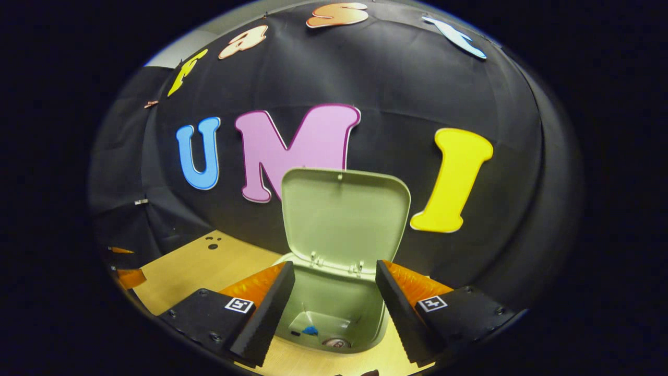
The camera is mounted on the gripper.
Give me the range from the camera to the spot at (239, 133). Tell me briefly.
The spot at (239, 133) lies at roughly 40.7cm from the camera.
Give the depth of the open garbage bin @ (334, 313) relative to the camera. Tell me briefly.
From the lens, the open garbage bin @ (334, 313) is about 35.7cm away.
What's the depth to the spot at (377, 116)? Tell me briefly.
Along the camera's viewing axis, the spot at (377, 116) is 31.5cm out.
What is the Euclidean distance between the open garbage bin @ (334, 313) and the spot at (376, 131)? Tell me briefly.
From the open garbage bin @ (334, 313) to the spot at (376, 131) it is 54.4cm.
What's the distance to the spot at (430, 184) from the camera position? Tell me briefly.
The spot at (430, 184) has a depth from the camera of 34.2cm.
